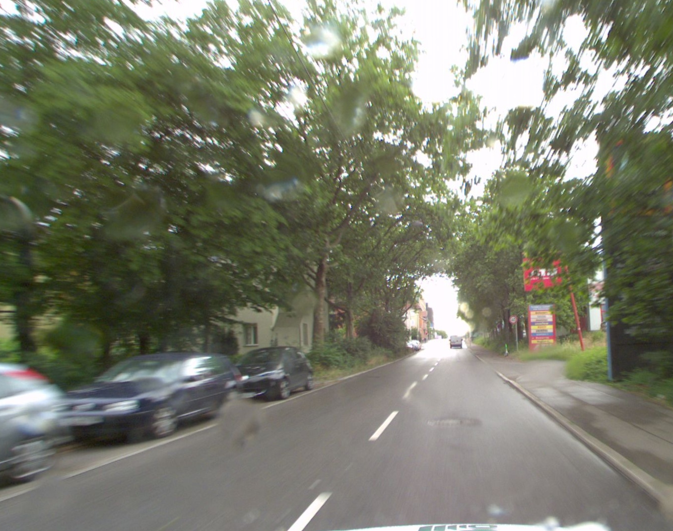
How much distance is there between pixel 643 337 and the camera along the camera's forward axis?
11.9m

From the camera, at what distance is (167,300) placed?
22878 mm

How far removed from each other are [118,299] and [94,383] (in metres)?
10.0

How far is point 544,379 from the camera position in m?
15.3

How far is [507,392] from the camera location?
44.0ft

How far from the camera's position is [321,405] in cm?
1201

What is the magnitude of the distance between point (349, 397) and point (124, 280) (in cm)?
1011

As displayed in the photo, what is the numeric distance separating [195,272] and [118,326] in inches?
145

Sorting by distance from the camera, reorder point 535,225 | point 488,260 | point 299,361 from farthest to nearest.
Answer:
1. point 488,260
2. point 299,361
3. point 535,225

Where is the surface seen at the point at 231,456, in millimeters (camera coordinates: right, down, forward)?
(-1394, 2628, 6990)

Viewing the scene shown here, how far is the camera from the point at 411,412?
10.0 metres

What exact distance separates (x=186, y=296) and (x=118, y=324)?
19.9ft

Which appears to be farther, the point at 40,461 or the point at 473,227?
the point at 473,227

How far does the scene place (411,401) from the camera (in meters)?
12.1

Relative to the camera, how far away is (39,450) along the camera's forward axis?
6689mm

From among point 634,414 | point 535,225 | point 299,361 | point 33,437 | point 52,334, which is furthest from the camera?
point 52,334

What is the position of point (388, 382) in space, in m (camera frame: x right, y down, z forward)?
(2.08, 4.48, 18.71)

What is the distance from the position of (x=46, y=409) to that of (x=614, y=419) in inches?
320

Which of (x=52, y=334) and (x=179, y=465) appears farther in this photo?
(x=52, y=334)

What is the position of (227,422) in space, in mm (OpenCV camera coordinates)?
(-2068, 3082, 10087)

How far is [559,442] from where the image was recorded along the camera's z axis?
640 cm

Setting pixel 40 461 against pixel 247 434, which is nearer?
pixel 40 461

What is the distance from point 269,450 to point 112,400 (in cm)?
299
